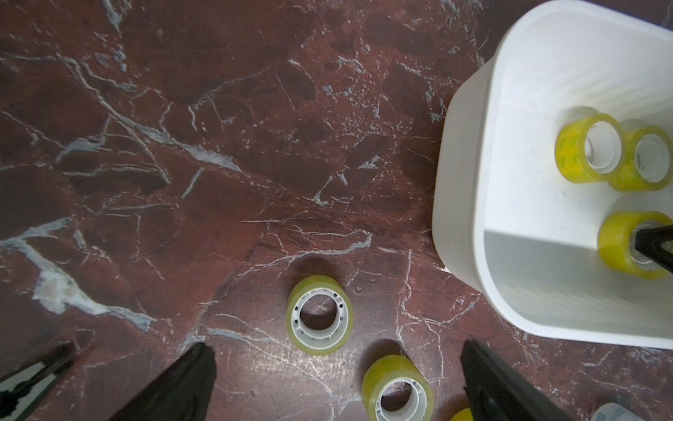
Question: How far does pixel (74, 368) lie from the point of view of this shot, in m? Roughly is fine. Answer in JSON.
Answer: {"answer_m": 0.16}

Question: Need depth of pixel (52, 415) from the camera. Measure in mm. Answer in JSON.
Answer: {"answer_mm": 156}

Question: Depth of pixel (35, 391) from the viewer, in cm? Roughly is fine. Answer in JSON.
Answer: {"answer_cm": 14}

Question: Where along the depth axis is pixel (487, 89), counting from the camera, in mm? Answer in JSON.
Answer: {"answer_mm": 128}

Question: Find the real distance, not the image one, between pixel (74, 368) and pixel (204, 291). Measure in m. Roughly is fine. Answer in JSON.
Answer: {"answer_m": 0.08}

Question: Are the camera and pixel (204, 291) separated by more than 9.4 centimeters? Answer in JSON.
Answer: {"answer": true}

